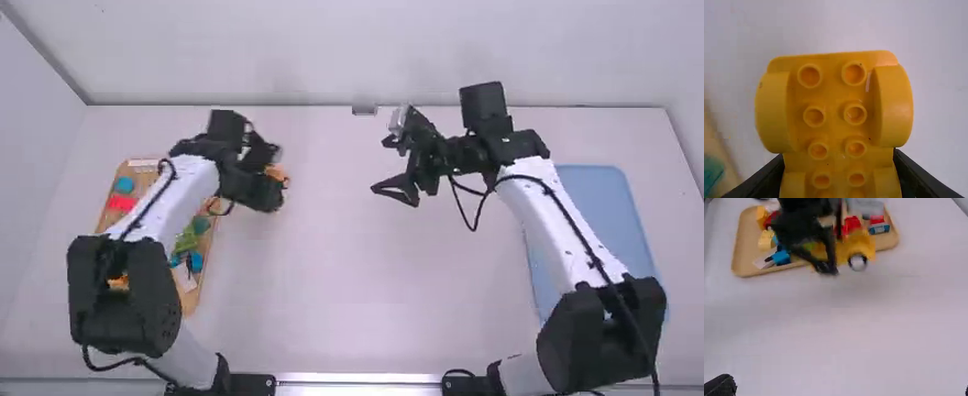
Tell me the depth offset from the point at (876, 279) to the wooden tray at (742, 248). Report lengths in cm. 11.4
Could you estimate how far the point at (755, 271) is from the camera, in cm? 53.2
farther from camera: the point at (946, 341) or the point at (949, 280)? point at (949, 280)
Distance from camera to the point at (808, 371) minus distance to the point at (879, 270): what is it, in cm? -10.8
